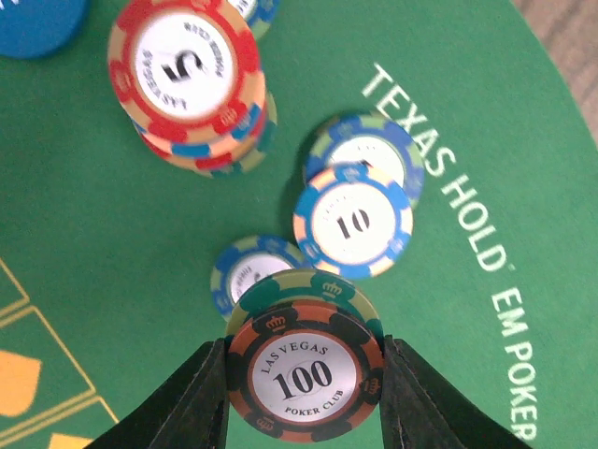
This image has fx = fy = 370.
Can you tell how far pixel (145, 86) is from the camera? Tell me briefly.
I'd estimate 9.7cm.
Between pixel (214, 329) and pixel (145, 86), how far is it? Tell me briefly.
About 9.1cm.
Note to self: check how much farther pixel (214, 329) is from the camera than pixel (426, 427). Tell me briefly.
That's about 8.1cm.
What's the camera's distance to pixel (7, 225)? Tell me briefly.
13.4cm, roughly.
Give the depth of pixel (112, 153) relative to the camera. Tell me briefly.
Approximately 12.8cm.
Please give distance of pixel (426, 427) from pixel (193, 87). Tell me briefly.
About 9.5cm.
